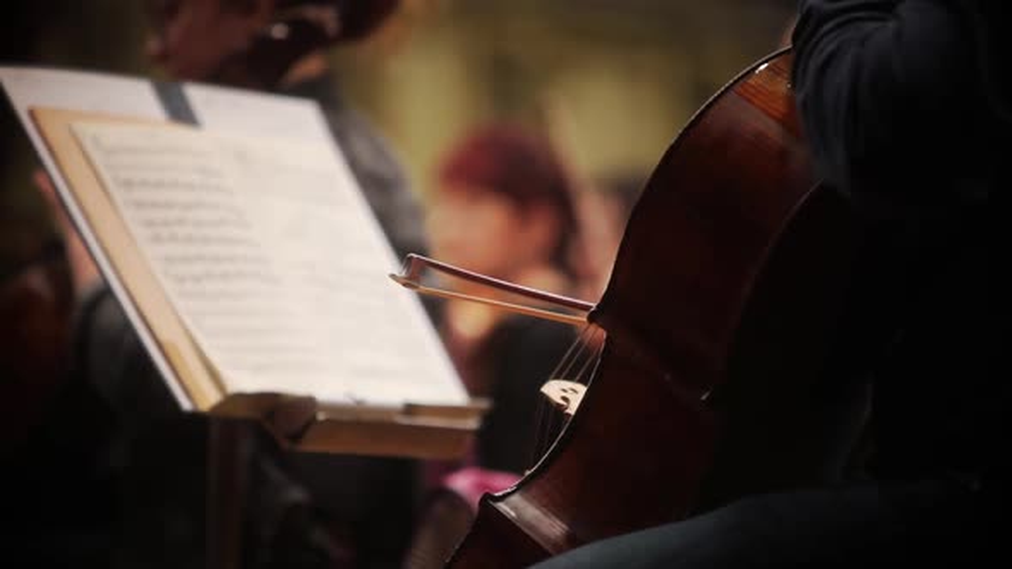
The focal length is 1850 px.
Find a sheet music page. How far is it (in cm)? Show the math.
Pixel: (273, 264)
Opposite edges: (78, 124), (465, 401)
Span in the image = √((465 − 78)² + (401 − 124)²) = 476 px
Real span ≈ 35.0 cm
Distance = focal length × real span / span in the image = 1850 × 35.0 / 476 = 136.0 cm
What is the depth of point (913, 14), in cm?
96.3
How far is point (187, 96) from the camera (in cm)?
140.6
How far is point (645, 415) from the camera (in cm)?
108.0
